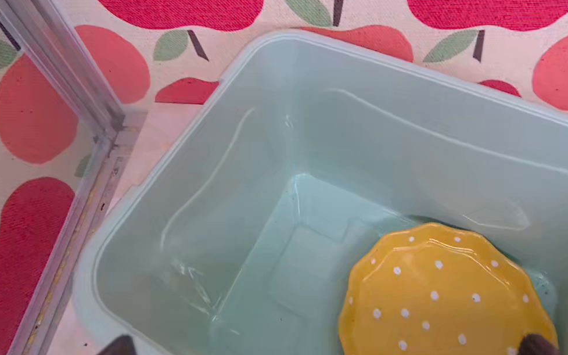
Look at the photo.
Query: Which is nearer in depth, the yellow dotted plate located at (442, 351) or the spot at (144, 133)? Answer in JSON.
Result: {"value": "yellow dotted plate located at (442, 351)"}
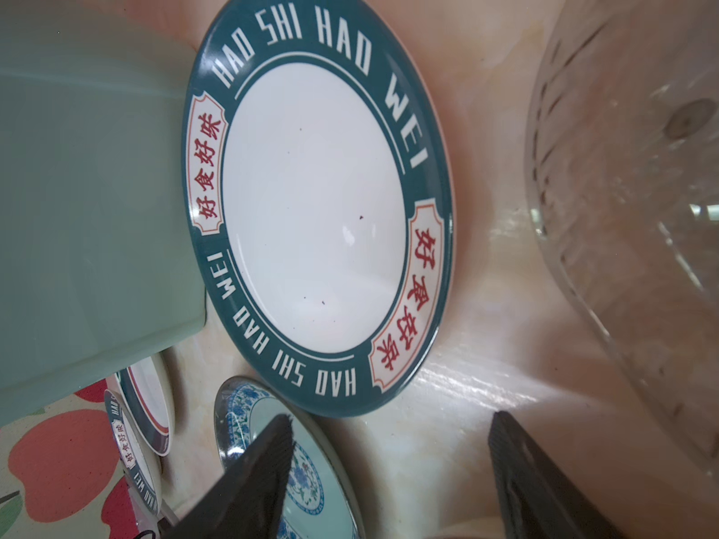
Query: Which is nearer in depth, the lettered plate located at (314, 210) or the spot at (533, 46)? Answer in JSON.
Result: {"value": "spot at (533, 46)"}
